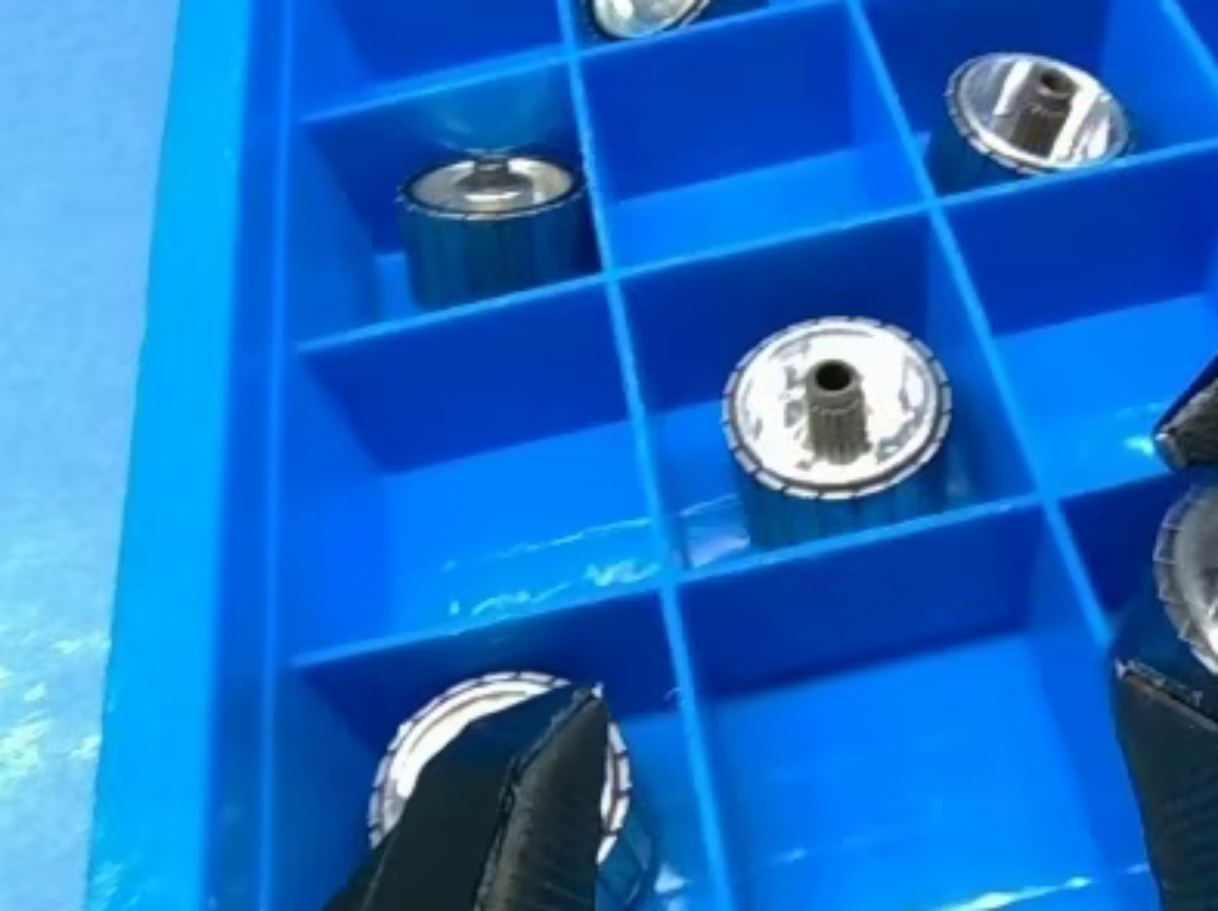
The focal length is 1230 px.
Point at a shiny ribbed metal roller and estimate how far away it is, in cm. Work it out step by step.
Position in the image: (838, 407)
Edge pixels: (731, 447), (949, 400)
Size in pixels = √((949 − 731)² + (447 − 400)²) = 223 px
Real size ≈ 3.3 cm
Distance = focal length × real size / size in pixels = 1230 × 3.3 / 223 = 18.2 cm
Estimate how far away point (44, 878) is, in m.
0.189
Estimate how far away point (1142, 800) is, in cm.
10.5
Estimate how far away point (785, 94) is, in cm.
23.1
